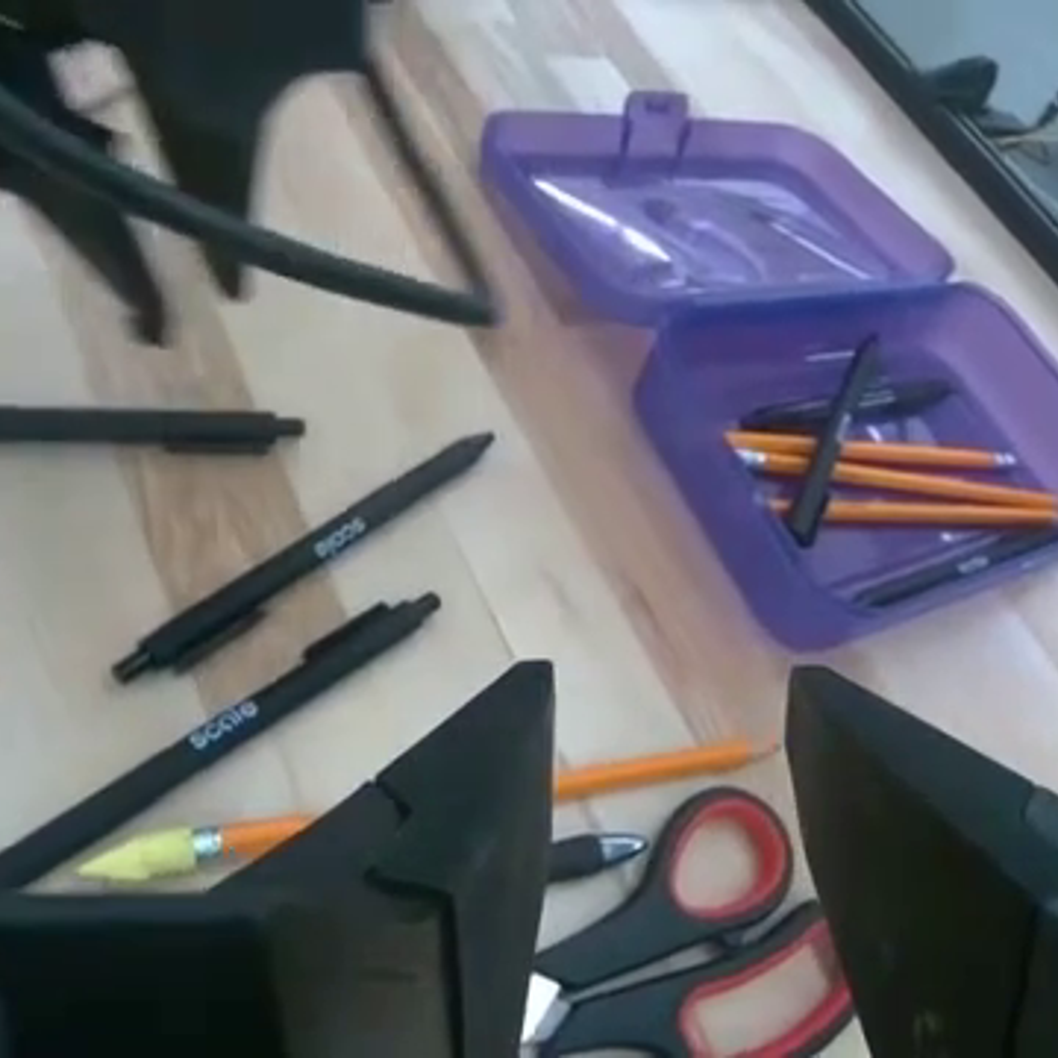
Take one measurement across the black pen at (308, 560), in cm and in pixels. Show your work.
Physical size ~ 13.9 cm
Edge pixels: (121, 681), (489, 444)
Size in pixels = sqrt((489 - 121)**2 + (681 - 444)**2) = 438 px
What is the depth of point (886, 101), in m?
0.635
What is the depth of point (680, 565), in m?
0.342
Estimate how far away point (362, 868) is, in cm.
6.1
